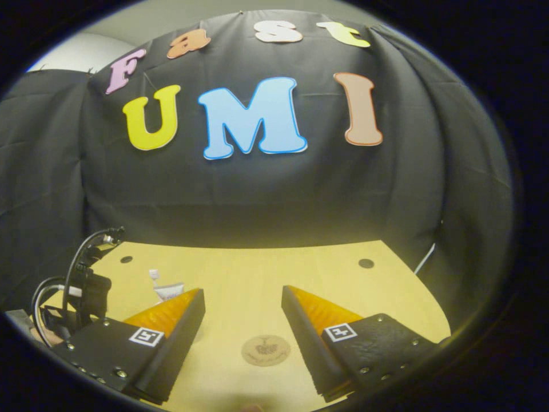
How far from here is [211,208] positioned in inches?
25.27

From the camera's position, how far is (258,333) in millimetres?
268

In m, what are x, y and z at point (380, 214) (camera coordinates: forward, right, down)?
(0.593, 0.389, 0.032)

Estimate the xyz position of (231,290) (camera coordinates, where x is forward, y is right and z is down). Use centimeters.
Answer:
(39.5, -9.6, 23.3)

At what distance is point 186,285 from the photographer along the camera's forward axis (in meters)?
0.388

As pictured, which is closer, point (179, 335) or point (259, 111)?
point (179, 335)

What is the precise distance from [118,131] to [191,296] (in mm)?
904

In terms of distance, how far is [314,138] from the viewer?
1.745 ft

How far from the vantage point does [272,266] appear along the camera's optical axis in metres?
0.514

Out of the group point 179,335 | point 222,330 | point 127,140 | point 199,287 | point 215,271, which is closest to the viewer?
point 179,335

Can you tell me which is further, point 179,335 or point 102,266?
point 102,266

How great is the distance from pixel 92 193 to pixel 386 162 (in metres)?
1.345

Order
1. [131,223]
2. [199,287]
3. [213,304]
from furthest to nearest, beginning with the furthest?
[131,223], [199,287], [213,304]

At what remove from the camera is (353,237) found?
63.1cm

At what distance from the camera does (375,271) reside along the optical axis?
0.457 m

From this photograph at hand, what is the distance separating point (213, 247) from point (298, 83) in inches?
29.69

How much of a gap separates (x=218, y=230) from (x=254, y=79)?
65.0cm

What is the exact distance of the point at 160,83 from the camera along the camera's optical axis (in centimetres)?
50.0

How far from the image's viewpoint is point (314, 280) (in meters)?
0.443

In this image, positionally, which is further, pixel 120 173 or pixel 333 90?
pixel 120 173

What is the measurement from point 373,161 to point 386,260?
368mm

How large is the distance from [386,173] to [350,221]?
0.767ft

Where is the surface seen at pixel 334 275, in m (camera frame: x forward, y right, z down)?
(0.462, 0.174, 0.214)
